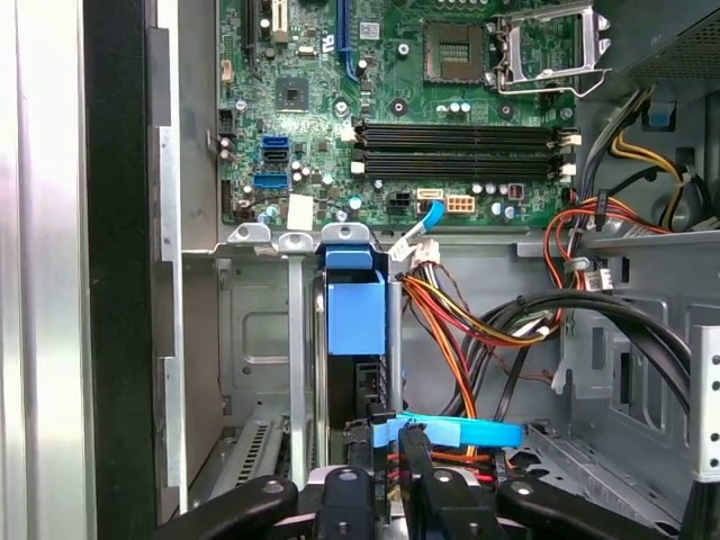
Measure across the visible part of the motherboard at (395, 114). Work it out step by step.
Physical span ≈ 24.6 cm
Edges: (218, 114), (573, 114)
Span in pixels = 573 − 218 = 355 px
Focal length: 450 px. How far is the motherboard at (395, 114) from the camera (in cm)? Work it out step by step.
Distance = focal length × physical span / span in pixels = 450 × 24.6 / 355 = 31.2 cm
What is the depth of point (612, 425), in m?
0.28
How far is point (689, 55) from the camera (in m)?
0.26
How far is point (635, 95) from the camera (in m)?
0.31
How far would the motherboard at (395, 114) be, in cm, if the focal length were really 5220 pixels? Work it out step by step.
Distance = focal length × physical span / span in pixels = 5220 × 24.6 / 355 = 361.7 cm
